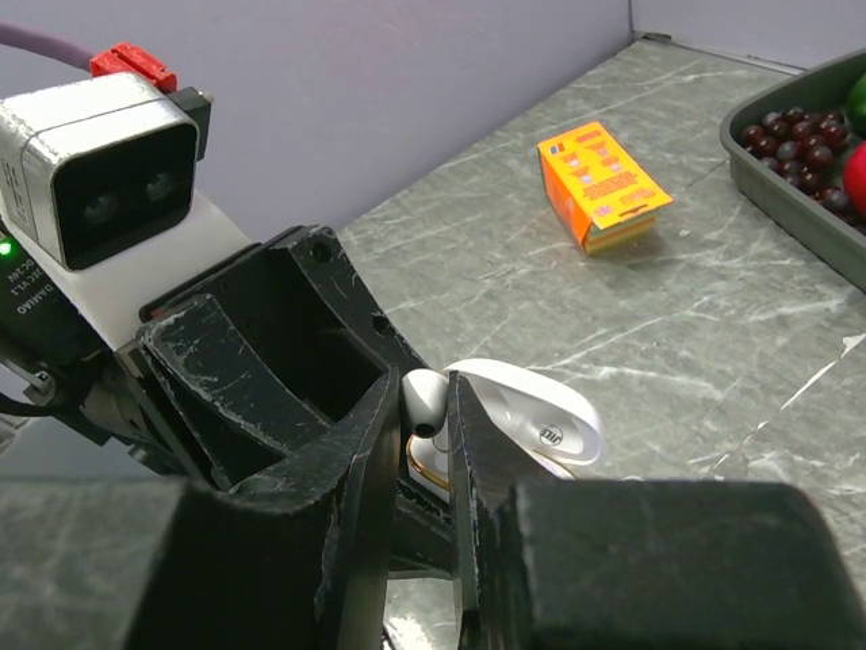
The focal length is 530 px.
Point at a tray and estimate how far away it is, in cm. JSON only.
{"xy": [822, 88], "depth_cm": 54.5}
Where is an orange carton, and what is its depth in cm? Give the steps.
Pixel: (602, 195)
Endpoints: (557, 213), (632, 159)
Apparent span = √((632 − 557)² + (213 − 159)²) = 92 px
Real span ≈ 8.9 cm
Distance from the camera = focal length × real span / apparent span = 530 × 8.9 / 92 = 51.3 cm
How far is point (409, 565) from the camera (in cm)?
16.1
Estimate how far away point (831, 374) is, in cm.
40.4
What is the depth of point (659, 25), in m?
0.789
